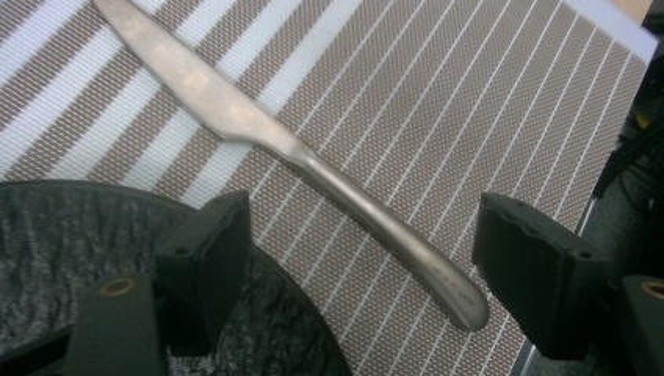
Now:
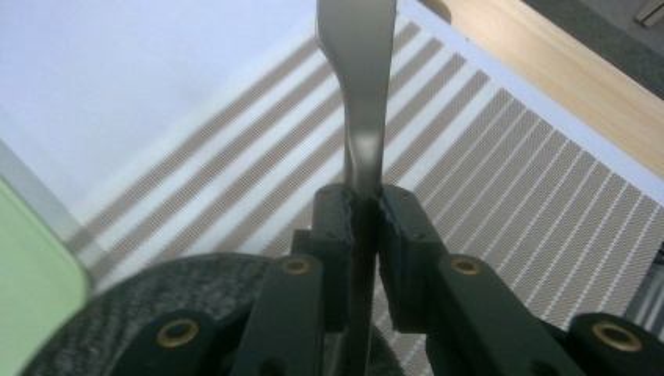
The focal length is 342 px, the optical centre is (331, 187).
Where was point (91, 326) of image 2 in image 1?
out of view
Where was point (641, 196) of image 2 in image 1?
[612, 43]
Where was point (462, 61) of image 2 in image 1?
out of view
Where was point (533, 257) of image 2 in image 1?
[490, 133]
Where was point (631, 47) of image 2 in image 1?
out of view
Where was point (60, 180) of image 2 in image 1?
out of view
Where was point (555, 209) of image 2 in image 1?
[514, 68]
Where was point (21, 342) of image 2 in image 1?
out of view
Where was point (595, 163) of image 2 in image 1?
[560, 4]
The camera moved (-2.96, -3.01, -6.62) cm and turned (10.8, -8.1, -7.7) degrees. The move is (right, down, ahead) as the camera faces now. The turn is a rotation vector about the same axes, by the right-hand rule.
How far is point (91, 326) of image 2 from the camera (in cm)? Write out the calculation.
In image 1: out of view, so can't triangulate
Depth by eye ≈ 17.2 cm
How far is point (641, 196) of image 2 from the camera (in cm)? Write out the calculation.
In image 1: (612, 43)
Lens distortion: small
Without the rotation = (612, 43) rotated by (-10.8, 8.1, 7.7) degrees = (700, 144)
Shift in x = 700 - 641 = 59 px
Pixels from centre = 700 - 331 = 369 px
Depth = (focal length * move right - pixels from centre * move ahead) / shift = (342 * (-2.96) - 369 * (-6.62)) / 59 = (-1012.32 - (-2442.78)) / 59 = 1430.46 / 59 = 24.2 cm
